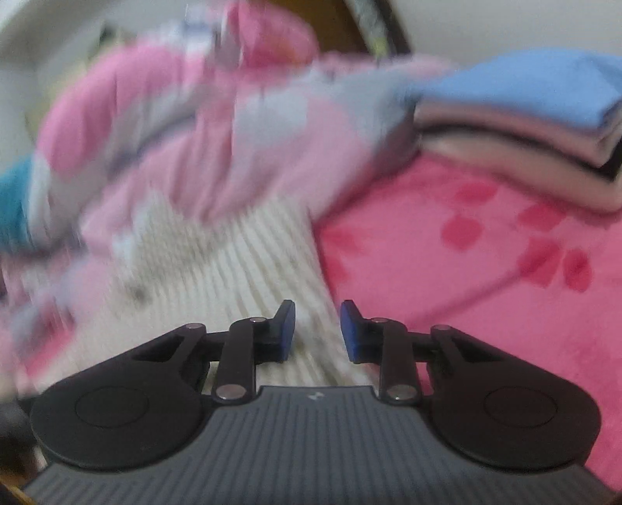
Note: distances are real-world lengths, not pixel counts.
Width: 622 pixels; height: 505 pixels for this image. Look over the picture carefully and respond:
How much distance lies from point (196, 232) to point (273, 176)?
0.395ft

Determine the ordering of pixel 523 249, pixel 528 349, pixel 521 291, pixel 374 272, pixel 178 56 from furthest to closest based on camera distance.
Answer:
pixel 178 56
pixel 374 272
pixel 523 249
pixel 521 291
pixel 528 349

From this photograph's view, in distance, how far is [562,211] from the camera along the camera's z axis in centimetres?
18.7

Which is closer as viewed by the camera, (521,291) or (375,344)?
(375,344)

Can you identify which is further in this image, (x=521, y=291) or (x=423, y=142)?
(x=423, y=142)

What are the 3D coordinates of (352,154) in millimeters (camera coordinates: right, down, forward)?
(46, -102, 347)

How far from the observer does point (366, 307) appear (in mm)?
215

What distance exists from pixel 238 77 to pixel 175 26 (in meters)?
0.217

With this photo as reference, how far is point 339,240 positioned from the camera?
12.02 inches

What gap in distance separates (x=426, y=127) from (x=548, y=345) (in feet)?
1.033

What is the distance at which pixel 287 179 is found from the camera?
36.0 centimetres

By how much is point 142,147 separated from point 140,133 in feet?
0.093

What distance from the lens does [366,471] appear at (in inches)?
1.38

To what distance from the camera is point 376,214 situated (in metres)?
0.319

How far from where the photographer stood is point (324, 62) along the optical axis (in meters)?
0.565

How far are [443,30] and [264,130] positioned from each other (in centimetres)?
143.8

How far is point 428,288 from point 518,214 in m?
0.116

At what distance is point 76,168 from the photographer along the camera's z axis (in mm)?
449

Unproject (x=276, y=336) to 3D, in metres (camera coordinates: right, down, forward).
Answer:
(-0.013, 0.033, 0.091)

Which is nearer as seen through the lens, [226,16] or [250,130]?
[250,130]

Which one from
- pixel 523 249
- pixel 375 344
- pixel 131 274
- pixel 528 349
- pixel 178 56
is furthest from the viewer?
pixel 178 56

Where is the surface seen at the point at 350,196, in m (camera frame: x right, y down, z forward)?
(0.043, -0.049, 0.349)

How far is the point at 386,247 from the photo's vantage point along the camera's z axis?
0.268m
